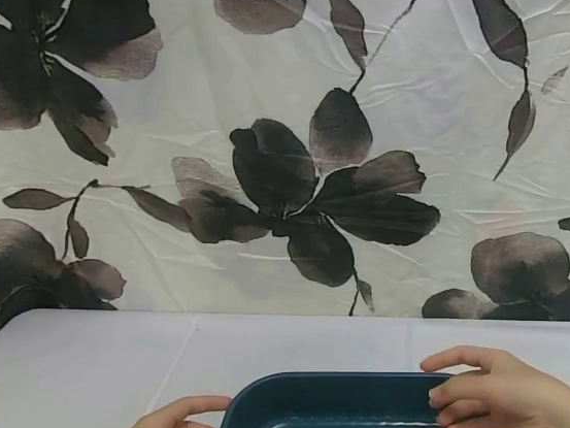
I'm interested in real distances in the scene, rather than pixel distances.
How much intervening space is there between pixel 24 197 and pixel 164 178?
6.73 inches

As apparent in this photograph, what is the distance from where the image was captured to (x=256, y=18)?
462mm

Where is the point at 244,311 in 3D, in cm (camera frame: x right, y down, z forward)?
(-4.8, 13.8, 67.1)

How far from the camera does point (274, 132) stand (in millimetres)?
524

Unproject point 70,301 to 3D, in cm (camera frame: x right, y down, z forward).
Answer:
(-26.2, 12.1, 71.6)

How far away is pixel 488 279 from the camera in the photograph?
1.911ft

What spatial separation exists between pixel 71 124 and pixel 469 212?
43.1cm

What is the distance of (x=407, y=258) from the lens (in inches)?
23.00

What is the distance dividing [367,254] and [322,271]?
6.1 cm

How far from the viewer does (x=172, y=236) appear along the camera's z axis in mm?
626

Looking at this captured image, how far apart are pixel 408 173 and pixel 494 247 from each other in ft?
0.499

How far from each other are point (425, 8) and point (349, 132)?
0.152m

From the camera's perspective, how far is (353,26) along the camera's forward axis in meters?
0.450

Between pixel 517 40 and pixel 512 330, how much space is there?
15.35 inches

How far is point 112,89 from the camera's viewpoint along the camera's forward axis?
21.23 inches

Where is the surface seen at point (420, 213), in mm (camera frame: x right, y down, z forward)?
(151, 0, 547)

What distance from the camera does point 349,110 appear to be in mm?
496

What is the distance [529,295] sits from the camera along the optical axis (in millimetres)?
586
